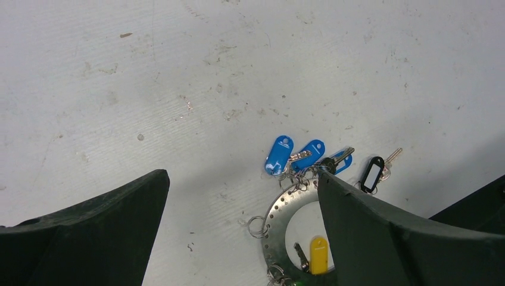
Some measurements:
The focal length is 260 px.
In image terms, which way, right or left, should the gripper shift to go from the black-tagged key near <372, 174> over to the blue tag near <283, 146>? Left
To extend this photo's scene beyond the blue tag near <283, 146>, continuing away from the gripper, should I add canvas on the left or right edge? Right
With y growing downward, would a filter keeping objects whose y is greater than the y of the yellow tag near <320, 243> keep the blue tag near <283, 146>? No
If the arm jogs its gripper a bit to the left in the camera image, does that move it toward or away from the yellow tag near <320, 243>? Away from
